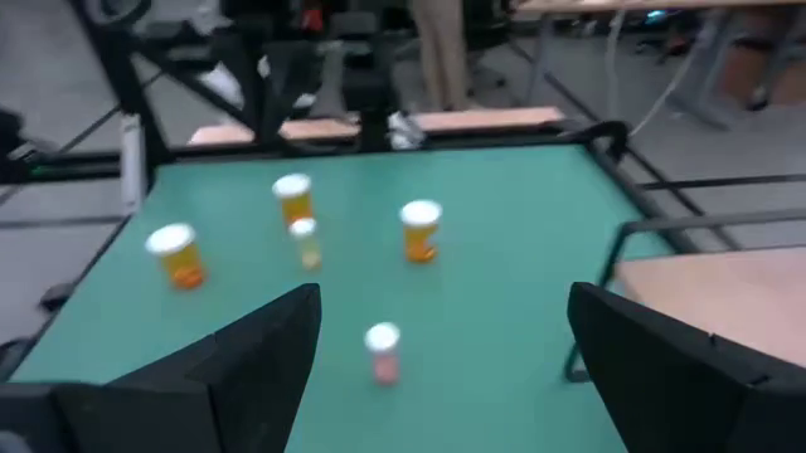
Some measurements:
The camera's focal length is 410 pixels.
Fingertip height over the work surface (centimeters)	27
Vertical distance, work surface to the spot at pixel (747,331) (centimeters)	15
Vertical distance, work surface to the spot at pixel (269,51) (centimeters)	26
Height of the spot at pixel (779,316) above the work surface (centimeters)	15
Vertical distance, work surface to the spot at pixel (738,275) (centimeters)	15
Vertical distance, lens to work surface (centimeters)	35
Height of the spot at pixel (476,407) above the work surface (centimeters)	0
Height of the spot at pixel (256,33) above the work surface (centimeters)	27
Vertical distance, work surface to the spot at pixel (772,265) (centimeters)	15
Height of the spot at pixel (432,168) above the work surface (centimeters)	0
